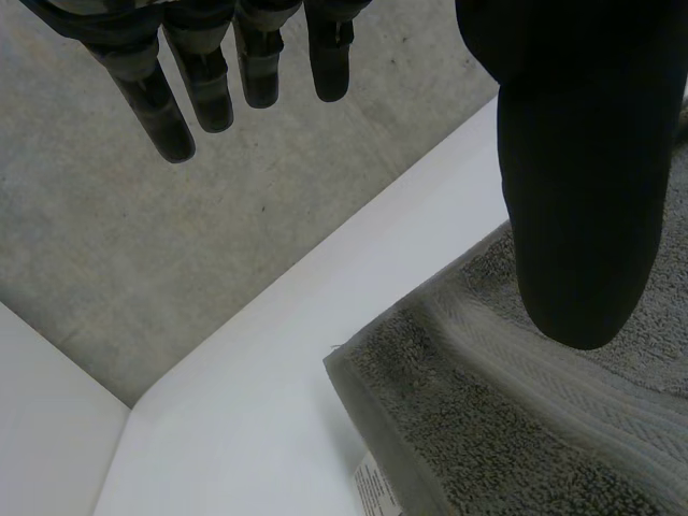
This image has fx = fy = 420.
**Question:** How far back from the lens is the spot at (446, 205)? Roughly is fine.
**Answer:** 19 inches

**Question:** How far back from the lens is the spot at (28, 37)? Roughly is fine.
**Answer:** 21 inches

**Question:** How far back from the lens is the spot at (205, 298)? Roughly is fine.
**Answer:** 26 inches

